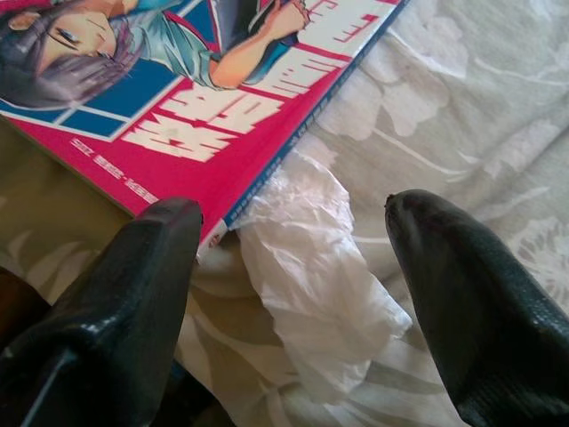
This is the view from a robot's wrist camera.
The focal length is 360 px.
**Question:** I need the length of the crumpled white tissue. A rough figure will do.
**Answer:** My estimate is 0.08 m.

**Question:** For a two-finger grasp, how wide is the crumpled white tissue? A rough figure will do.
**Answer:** Looks like 0.04 m.

